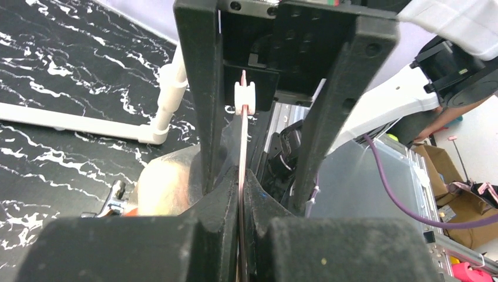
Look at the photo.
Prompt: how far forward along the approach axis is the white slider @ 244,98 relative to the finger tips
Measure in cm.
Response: 3.2

